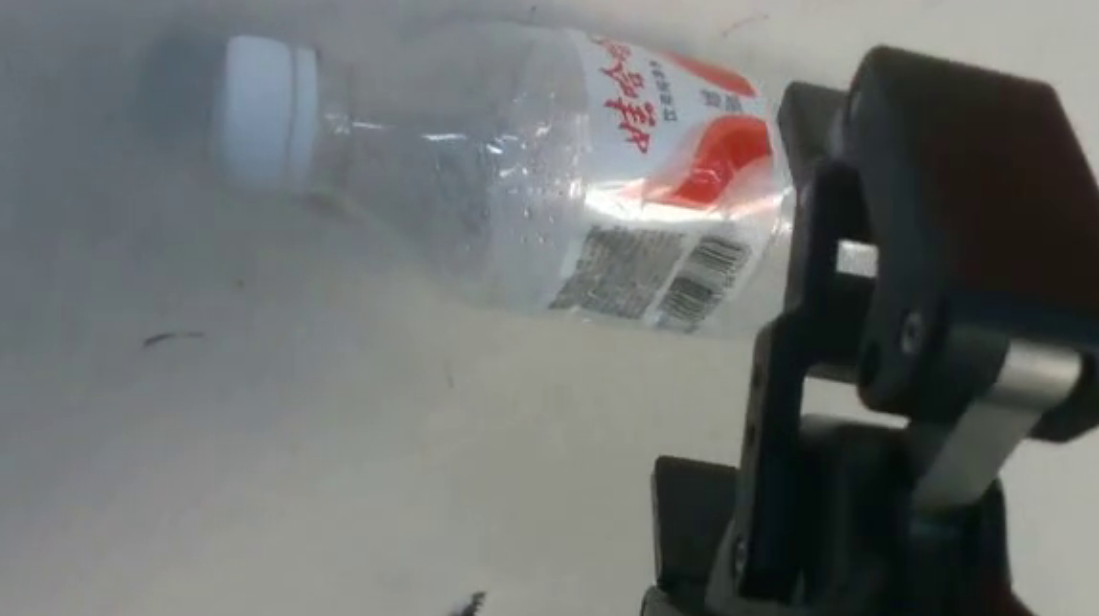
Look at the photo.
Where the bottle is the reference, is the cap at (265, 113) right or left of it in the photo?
left
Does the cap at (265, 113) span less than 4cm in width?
yes
